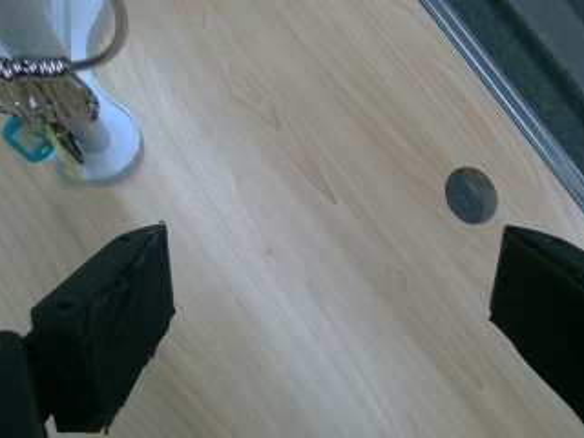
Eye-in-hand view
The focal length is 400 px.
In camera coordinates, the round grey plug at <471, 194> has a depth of 33.3 cm.
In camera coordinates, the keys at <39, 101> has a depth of 18.0 cm.
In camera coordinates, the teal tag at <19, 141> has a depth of 20.3 cm.
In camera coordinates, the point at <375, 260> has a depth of 29.6 cm.
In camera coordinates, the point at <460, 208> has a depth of 32.4 cm.
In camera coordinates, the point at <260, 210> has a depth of 28.4 cm.
